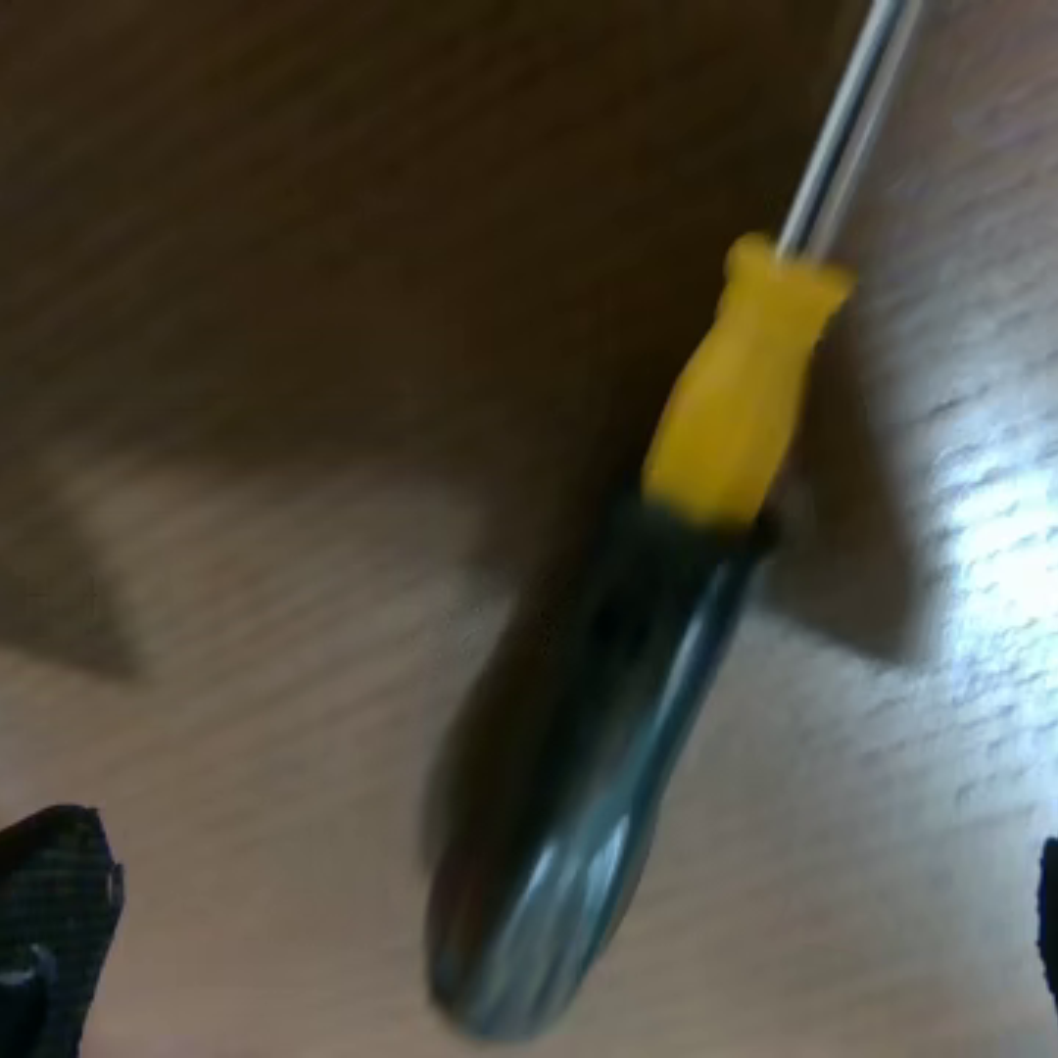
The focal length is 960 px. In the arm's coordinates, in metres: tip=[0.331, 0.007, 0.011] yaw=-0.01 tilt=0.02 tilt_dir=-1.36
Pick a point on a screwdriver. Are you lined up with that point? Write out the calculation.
Screwdriver: at (539, 868)
Spot straight below the gripper: (574, 835)
Gap right in the image ≈ -0.003 m
Gap up in the image ≈ -0.005 m
Image right, in the arm's axes = (cos(yaw), sin(yaw)) = (cos(-0.01), sin(-0.01)) = (1.000, -0.010)
Image up, in the arm's axes = (-sin(yaw), cos(yaw)) = (0.010, 1.000)
Move = gap right × image right + gap up × image up = -0.003 × (1.000, -0.010) + (-0.005) × (0.010, 1.000) = (-0.003, -0.005) m
Target = tip + move = (0.331, 0.007) + (-0.003, -0.005) = (0.328, 0.002) m
Distance to move = √((-0.003)² + (-0.005)²) = 0.006 m
Lined up (within 0.02 m)? 0.006 < 0.02, so yes
